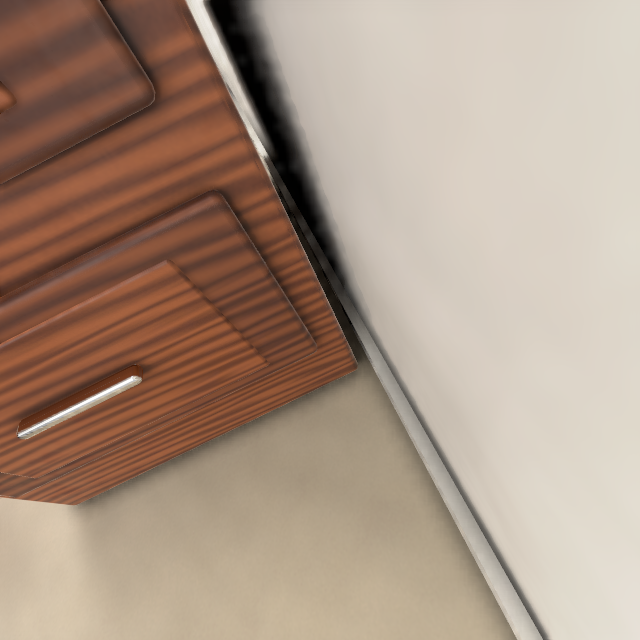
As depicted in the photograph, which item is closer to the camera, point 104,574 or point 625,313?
point 625,313

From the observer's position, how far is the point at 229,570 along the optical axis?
0.560m

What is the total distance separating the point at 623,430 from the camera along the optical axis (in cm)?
8.6

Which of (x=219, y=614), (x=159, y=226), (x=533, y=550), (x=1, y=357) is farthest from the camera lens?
(x=219, y=614)

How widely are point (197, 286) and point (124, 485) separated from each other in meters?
0.597

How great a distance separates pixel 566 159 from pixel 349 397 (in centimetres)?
63.1

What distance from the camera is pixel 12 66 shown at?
0.677 ft

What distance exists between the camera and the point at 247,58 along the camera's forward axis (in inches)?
18.79

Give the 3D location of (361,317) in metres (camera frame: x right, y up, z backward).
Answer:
(0.088, 0.005, -0.692)

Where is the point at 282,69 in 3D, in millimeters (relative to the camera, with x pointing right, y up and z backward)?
(-32, 217, -282)

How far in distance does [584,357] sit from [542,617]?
15.73 inches

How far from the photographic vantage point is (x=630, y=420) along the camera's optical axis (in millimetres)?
82

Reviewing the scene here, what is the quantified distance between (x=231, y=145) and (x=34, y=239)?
0.202m

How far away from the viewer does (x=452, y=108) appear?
9.1cm

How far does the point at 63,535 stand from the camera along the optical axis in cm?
69.1

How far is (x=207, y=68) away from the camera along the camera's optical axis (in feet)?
0.836

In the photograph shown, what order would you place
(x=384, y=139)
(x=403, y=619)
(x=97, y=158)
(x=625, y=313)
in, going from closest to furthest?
(x=625, y=313) < (x=384, y=139) < (x=97, y=158) < (x=403, y=619)

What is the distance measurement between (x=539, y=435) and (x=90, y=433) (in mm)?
591

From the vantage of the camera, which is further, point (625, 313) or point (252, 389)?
point (252, 389)

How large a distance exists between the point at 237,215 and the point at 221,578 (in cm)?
59.7

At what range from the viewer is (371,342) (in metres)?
0.618

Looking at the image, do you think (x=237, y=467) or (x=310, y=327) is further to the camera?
(x=237, y=467)

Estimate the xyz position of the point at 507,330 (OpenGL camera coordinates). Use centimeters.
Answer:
(7.0, -0.4, -12.1)
